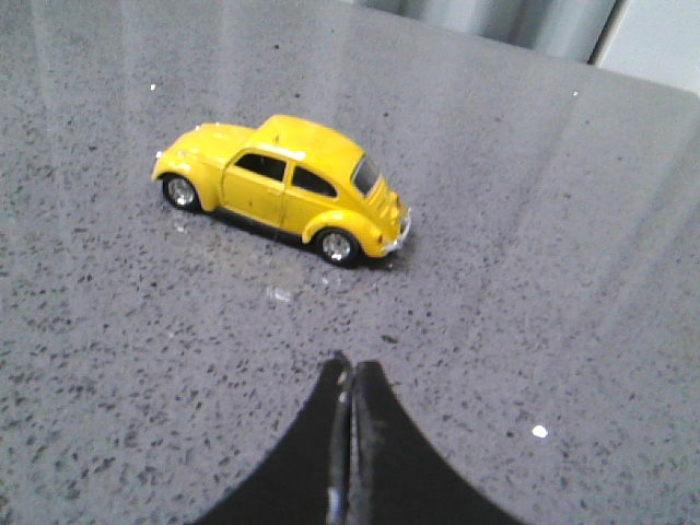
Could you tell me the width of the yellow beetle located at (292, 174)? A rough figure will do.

5 centimeters.

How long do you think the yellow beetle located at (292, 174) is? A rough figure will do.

10 centimeters.

